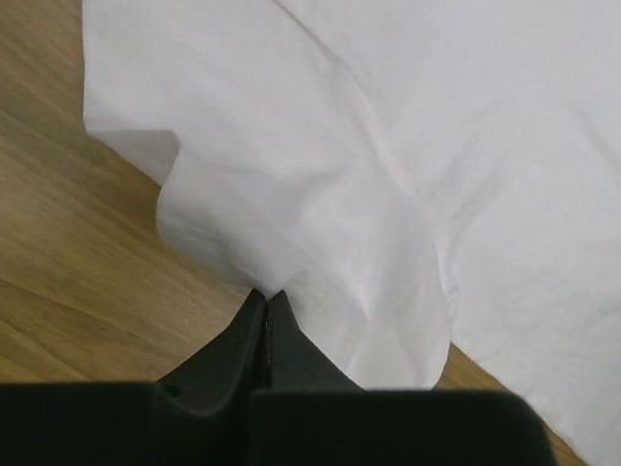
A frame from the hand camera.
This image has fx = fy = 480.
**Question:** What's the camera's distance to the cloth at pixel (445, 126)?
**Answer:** It's 23.1 centimetres away.

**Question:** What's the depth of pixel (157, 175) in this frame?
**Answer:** Looks like 19.9 centimetres.

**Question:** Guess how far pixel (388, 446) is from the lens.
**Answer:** That's 3.1 centimetres.

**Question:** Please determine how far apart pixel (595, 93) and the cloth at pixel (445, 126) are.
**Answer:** Looks like 8.6 centimetres.

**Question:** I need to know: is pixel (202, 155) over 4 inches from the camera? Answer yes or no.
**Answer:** Yes.

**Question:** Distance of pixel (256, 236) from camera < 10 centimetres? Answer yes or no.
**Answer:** No.

